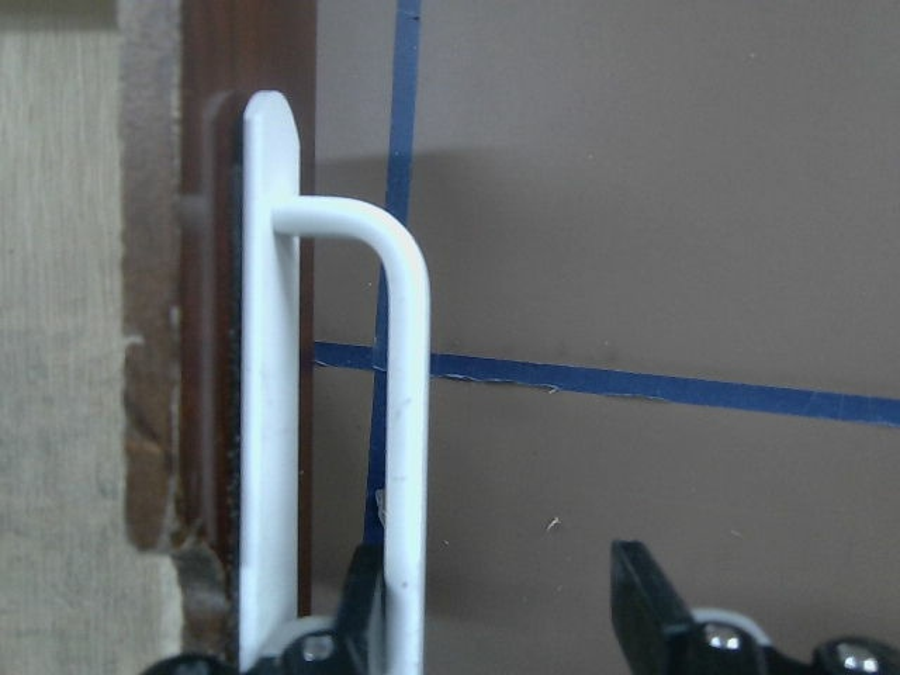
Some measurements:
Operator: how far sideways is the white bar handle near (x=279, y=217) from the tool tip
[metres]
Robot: left: 0.047
